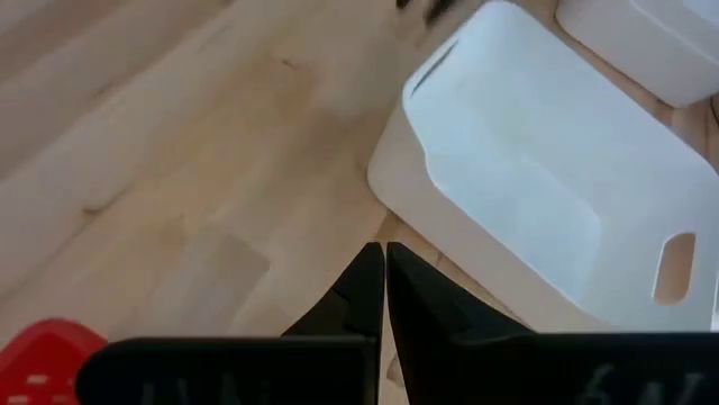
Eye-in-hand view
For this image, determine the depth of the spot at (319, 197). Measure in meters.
Roughly 0.23 m.
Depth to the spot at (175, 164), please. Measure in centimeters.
Approximately 21 cm.
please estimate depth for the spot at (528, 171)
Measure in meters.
Somewhere near 0.29 m.
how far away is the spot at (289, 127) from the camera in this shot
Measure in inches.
The camera is 10 in from the spot at (289, 127).
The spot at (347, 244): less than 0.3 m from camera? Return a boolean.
True
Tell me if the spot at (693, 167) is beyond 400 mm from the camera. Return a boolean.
False
